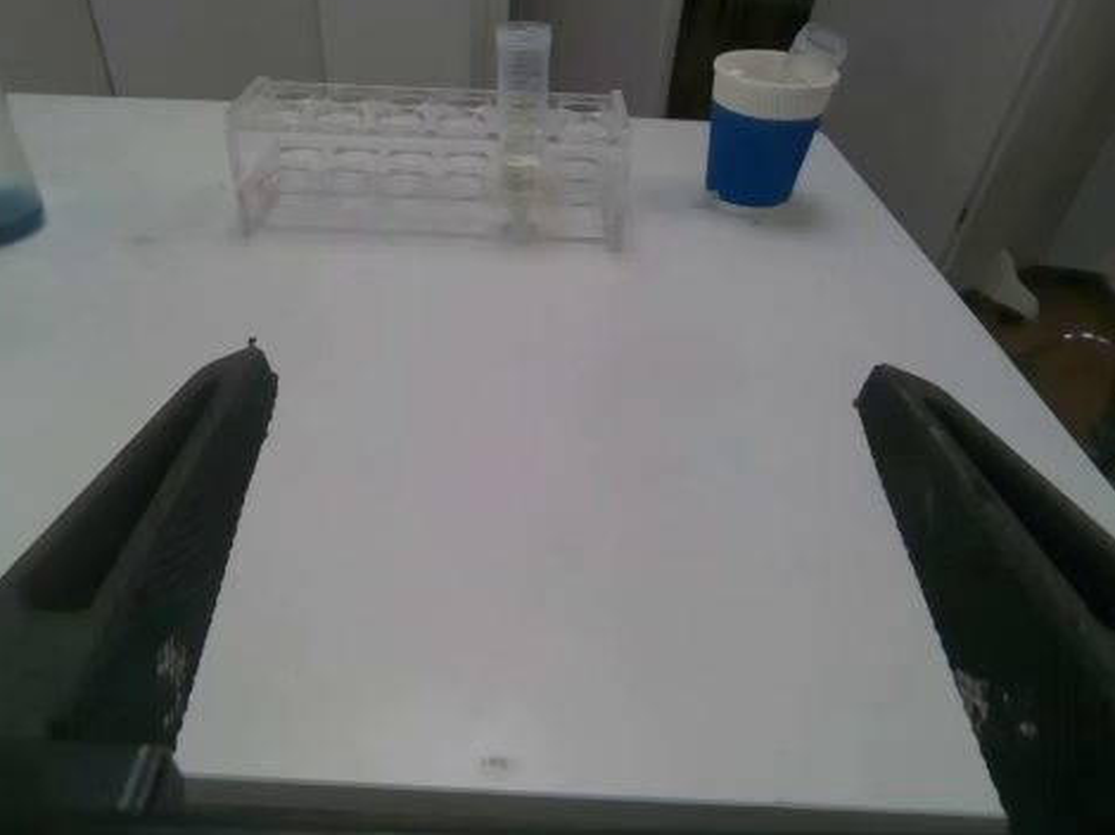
### Work out how far the blue-and-white paper cup located at 769,110 is from the camera's viewpoint. (in mm) Return JSON.
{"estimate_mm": 472}

### How wide does the hand have to open to take the blue-and-white paper cup located at 769,110? (in mm) Return JSON.
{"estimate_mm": 66}

### Give me a length estimate for the blue-and-white paper cup located at 769,110. (in mm) Return JSON.
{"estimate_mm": 103}

### how far between the blue-and-white paper cup located at 769,110 and the emptied graduated tube located at 520,36
(in mm) Return JSON.
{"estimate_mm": 163}

